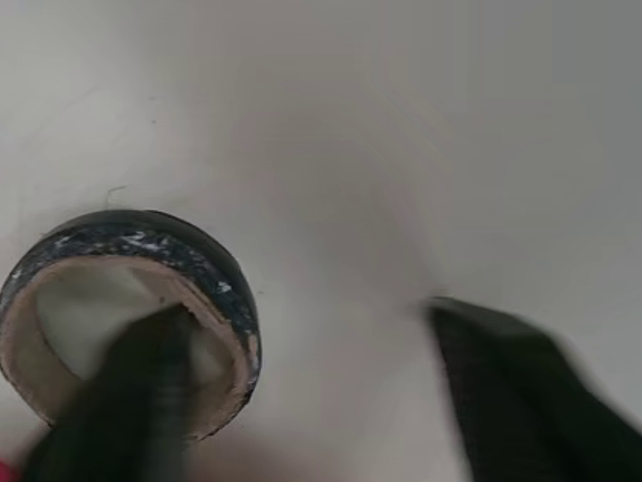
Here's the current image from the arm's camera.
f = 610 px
From the viewpoint of this photo, the surface at (613, 439) is 68 millimeters away.
Along the camera's viewing axis, the surface at (212, 119) is 91 millimeters out.
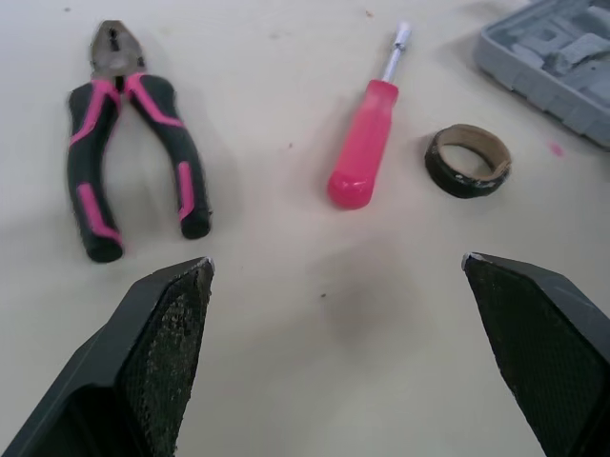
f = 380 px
From the viewpoint of this photo, the surface at (454, 123) is 219 millimeters away.
Along the camera's viewing axis, the surface at (383, 154) is 199 millimeters out.
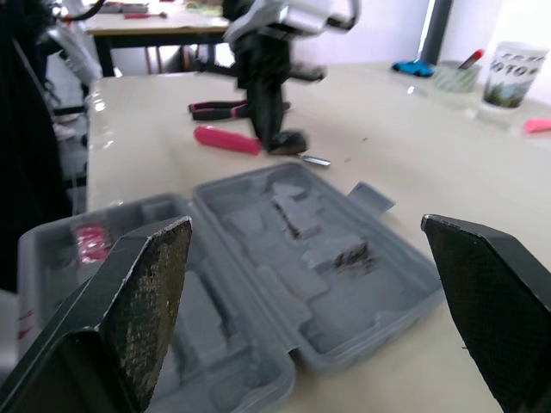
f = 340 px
From the viewpoint of this photo, the surface at (229, 348) is 197 millimeters away.
Along the camera's viewing axis, the surface at (301, 207) is 312 millimeters out.
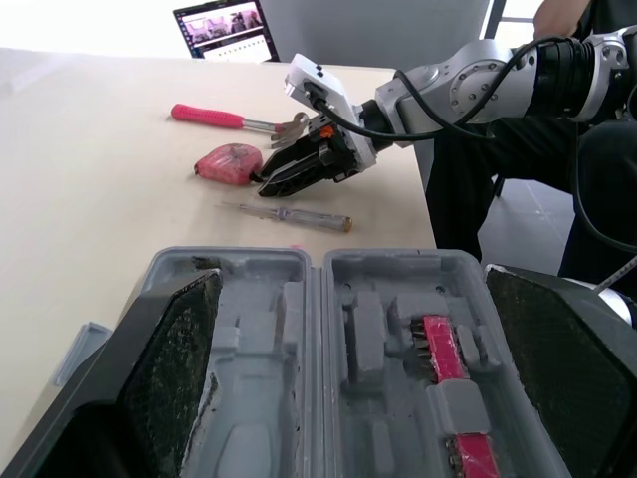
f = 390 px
From the viewpoint of this photo, the surface at (229, 269) is 308 millimeters away.
Along the camera's viewing axis, the surface at (380, 438) is 216 millimeters out.
